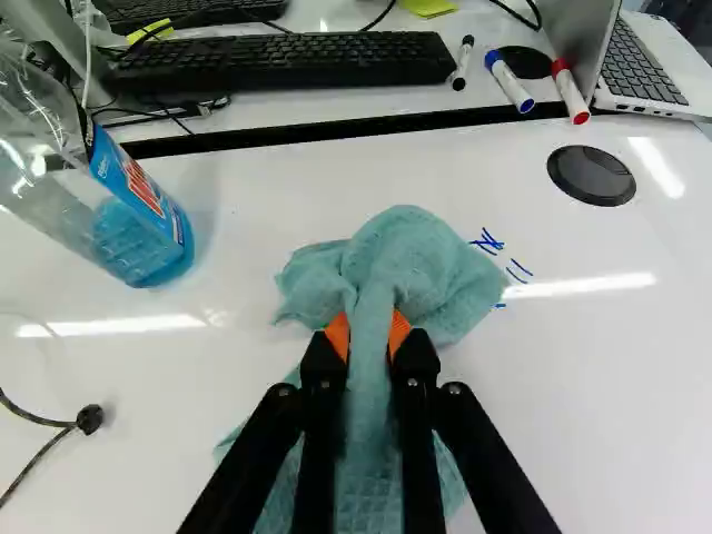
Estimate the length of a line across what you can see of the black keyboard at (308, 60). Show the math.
Actual span ≈ 44.0 cm
Edges: (104, 74), (449, 52)
Span in the image = √((449 - 104)² + (74 - 52)²) = 346 px
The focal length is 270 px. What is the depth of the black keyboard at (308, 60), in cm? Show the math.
Depth = focal length · actual span / span in the image = 270 · 44.0 / 346 = 34.3 cm
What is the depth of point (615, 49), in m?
0.369
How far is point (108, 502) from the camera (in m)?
0.159
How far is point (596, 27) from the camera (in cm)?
26.5
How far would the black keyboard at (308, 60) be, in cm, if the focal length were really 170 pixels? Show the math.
Depth = focal length · actual span / span in the image = 170 · 44.0 / 346 = 21.6 cm
